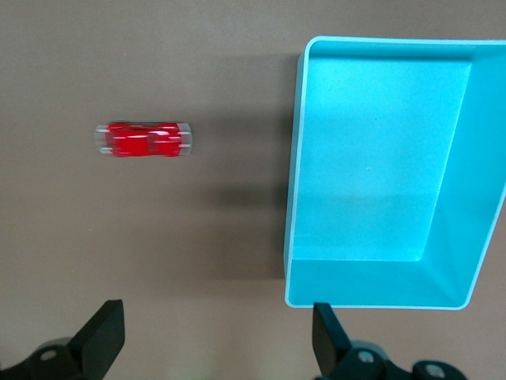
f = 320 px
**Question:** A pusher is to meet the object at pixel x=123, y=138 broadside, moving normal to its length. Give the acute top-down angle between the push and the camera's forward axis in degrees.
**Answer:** approximately 2°

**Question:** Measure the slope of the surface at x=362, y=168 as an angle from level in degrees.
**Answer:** approximately 0°

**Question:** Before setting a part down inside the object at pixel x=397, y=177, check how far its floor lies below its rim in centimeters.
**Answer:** approximately 9 centimeters

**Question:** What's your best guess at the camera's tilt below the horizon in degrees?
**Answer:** approximately 70°

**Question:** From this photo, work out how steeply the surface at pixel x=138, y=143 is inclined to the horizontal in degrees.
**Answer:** approximately 10°

